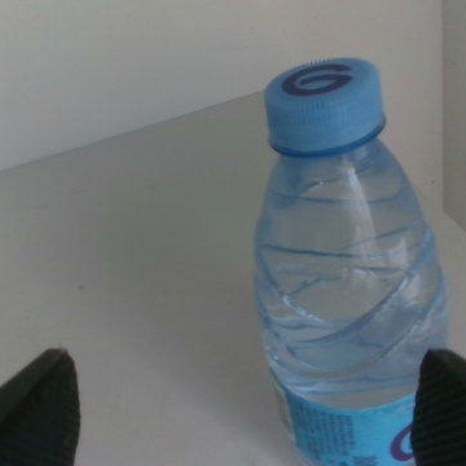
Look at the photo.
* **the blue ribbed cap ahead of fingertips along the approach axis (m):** 0.052
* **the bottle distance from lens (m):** 0.170
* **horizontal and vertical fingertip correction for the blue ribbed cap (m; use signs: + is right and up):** +0.021, +0.050
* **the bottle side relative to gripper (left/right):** right
